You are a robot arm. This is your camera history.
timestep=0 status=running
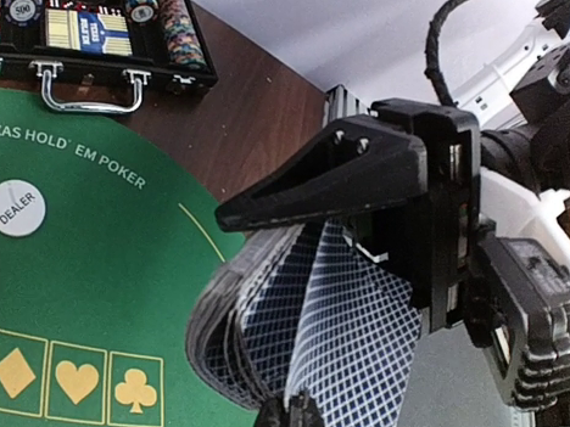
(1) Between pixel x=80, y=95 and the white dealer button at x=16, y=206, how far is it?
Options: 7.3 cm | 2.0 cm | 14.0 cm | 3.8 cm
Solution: 14.0 cm
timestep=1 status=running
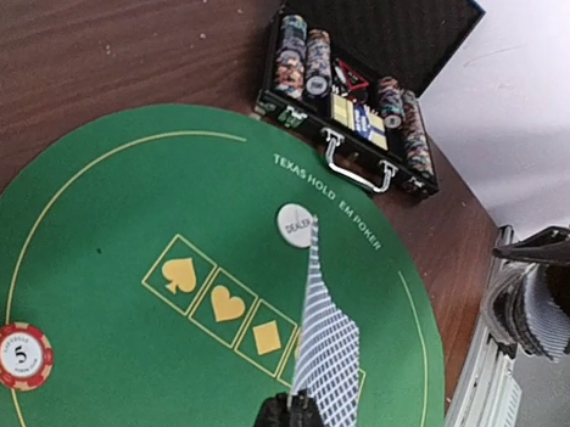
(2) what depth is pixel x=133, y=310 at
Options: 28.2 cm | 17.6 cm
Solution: 28.2 cm
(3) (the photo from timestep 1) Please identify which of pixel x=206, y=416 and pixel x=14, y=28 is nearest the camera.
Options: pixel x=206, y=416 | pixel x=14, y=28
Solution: pixel x=206, y=416
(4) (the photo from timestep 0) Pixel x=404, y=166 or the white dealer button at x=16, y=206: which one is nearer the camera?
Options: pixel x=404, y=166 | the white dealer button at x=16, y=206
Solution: pixel x=404, y=166
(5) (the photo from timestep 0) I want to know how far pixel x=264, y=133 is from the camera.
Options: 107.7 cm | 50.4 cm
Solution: 50.4 cm
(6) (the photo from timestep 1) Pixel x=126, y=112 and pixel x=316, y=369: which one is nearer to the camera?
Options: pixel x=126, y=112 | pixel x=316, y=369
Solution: pixel x=316, y=369
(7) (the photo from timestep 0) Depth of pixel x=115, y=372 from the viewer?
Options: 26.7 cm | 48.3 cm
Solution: 26.7 cm
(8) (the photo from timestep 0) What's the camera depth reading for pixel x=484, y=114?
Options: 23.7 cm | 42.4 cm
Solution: 42.4 cm
